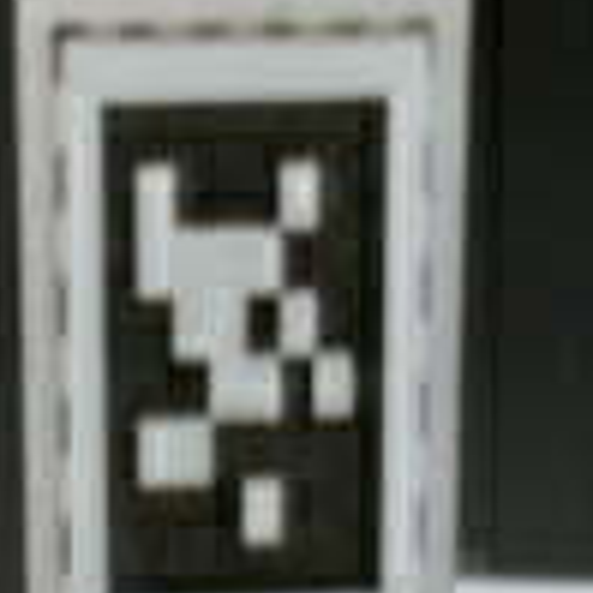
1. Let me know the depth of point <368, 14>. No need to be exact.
3 inches or so.
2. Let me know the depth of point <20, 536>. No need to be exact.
5 inches or so.
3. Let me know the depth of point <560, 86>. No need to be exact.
5 inches or so.
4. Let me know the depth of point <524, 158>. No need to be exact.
5 inches or so.
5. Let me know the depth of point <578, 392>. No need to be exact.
5 inches or so.
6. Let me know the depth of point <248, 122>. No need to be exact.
3 inches or so.
